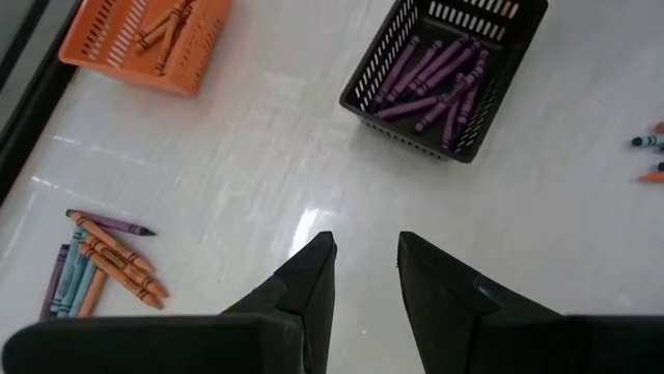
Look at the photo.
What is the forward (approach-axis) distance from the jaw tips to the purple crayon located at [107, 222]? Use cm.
18.6 centimetres.

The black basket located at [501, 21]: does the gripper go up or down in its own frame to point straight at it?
Up.

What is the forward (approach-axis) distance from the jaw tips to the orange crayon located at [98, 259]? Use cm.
15.7 centimetres.

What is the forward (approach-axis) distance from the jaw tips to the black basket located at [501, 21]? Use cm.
22.9 centimetres.

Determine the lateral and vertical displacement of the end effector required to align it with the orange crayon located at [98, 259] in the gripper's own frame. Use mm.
220 millimetres left, 103 millimetres down.

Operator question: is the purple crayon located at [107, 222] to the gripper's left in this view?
Yes.

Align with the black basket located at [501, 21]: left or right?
Right.

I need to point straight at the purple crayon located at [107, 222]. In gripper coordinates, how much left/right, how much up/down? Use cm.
22.5 centimetres left, 8.1 centimetres down.

